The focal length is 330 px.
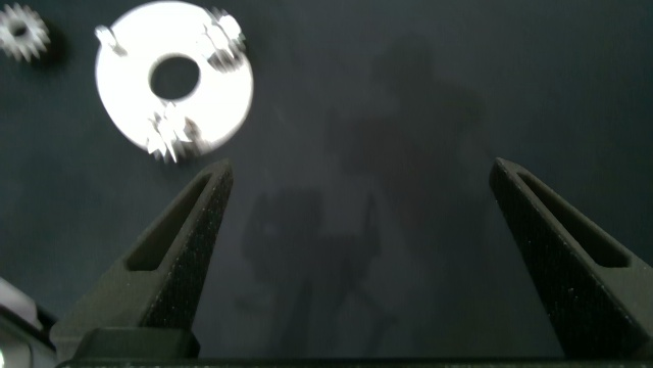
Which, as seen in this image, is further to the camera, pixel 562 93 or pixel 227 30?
pixel 562 93

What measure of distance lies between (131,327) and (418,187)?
0.29 m

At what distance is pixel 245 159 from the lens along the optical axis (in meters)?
0.32

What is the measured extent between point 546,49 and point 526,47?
2.1 cm

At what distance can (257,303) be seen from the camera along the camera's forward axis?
31.7 cm

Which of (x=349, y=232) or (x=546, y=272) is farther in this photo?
(x=349, y=232)

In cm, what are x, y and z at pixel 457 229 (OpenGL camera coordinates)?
(12.7, -4.5, -33.2)

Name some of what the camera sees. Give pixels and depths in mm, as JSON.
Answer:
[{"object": "disc", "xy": [220, 107], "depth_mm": 305}]

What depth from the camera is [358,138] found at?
1.061 feet

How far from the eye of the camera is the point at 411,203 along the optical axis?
328 mm

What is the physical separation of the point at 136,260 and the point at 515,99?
36.5 cm

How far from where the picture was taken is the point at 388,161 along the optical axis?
326 millimetres

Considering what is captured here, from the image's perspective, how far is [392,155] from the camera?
326 mm

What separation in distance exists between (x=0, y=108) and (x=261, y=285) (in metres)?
0.28

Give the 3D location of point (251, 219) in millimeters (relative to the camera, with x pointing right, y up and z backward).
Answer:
(-76, -33, -316)

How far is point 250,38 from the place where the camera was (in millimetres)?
315

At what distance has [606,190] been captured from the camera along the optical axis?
34.5cm

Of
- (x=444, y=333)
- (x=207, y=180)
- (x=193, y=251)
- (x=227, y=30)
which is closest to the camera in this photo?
(x=193, y=251)
